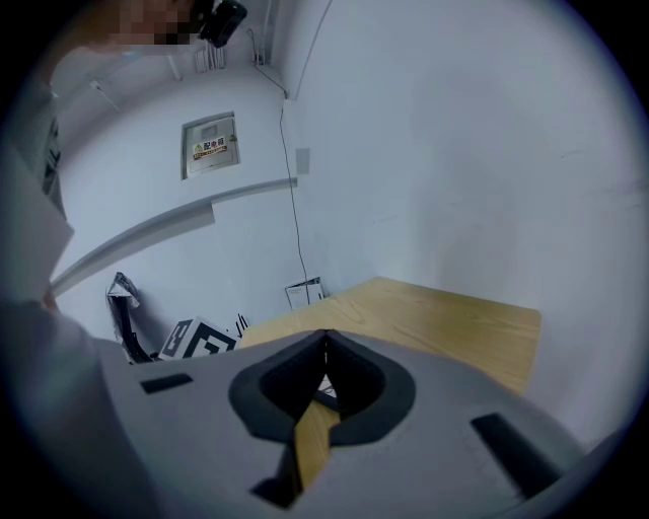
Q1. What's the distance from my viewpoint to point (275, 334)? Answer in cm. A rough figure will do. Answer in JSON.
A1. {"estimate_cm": 41}

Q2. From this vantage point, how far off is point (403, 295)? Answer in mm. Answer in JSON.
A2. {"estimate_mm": 445}

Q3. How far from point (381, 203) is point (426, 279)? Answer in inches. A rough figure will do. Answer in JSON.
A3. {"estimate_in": 12}

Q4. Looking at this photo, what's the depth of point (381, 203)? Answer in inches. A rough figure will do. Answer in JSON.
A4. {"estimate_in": 21}

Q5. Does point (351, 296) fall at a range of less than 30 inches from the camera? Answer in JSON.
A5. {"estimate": true}

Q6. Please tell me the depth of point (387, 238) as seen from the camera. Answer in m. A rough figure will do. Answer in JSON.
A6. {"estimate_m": 0.56}

